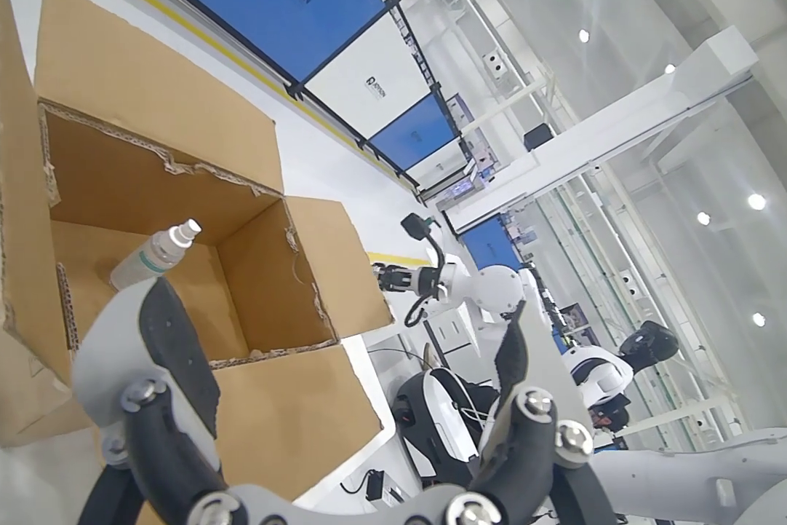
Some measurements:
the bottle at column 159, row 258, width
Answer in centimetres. 3.9
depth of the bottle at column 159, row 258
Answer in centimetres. 36.6
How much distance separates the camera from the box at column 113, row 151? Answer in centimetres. 31.9
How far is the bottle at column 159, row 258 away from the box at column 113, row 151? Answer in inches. 4.4
